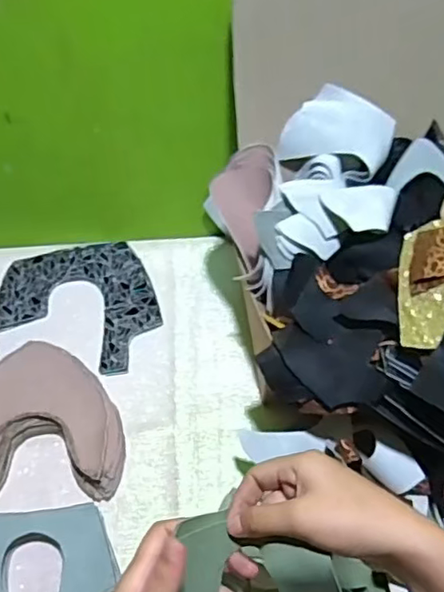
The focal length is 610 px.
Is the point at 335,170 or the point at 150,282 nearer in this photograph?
the point at 335,170

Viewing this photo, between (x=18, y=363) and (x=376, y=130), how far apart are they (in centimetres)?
42.7

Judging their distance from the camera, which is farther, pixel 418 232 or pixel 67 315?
pixel 67 315

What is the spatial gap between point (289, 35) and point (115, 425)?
1.258ft

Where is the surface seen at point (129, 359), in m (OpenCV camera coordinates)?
(-0.104, 0.075, 0.685)

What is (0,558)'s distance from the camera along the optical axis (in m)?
0.522

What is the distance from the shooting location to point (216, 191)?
64.1 centimetres

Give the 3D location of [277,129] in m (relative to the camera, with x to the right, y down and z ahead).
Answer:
(0.052, -0.149, 0.648)

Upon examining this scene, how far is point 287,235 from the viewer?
1.951 feet

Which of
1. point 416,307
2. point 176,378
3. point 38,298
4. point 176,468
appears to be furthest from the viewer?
point 38,298

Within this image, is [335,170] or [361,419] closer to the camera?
[361,419]

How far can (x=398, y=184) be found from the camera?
0.633m

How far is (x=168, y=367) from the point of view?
0.681 m

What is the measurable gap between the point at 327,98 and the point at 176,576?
1.567 feet

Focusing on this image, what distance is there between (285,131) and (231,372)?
0.794ft

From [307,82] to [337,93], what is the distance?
0.099 feet

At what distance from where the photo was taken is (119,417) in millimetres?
614

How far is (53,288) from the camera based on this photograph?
29.50 inches

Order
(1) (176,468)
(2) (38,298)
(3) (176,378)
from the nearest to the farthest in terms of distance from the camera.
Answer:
(1) (176,468)
(3) (176,378)
(2) (38,298)

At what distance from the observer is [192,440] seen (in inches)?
24.43

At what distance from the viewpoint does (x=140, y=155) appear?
2.379 feet

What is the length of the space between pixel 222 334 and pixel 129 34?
0.296 m

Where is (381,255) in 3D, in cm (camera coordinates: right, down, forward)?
(14.5, -3.0, 59.0)
